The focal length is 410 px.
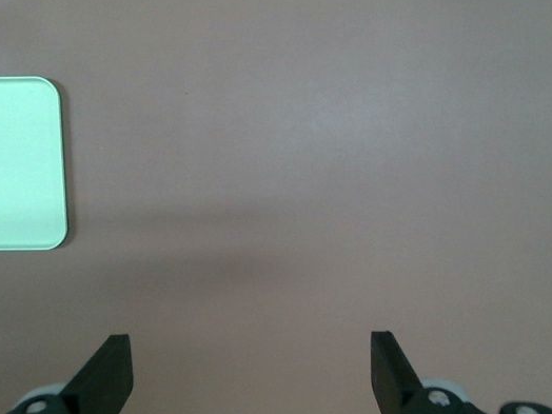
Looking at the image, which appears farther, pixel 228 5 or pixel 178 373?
pixel 178 373

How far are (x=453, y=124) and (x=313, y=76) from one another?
22.7 cm

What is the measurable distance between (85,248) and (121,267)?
64mm

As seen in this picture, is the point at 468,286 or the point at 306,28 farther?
the point at 468,286

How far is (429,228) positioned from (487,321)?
0.600ft

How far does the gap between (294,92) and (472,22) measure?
28.7 centimetres

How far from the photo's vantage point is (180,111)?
61.8cm

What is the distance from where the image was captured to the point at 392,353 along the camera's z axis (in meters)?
0.131

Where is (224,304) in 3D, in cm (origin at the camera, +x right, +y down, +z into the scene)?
(-8.2, 15.6, 65.9)

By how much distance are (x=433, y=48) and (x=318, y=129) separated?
0.210 m

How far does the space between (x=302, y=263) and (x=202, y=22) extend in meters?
0.400

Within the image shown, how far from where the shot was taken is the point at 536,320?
0.657 m

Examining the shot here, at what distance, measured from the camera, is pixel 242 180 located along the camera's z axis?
63.2 centimetres

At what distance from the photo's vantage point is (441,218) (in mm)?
636

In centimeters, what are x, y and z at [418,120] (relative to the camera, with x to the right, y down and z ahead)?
(21.8, -13.2, 61.6)

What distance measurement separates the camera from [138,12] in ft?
1.965

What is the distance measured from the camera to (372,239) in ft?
2.106

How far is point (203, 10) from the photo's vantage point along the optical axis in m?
0.597

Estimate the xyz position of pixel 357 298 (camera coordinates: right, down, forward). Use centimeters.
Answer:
(13.0, 14.6, 65.5)

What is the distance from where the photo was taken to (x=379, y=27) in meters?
0.598

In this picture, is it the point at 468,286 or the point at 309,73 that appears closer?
the point at 309,73
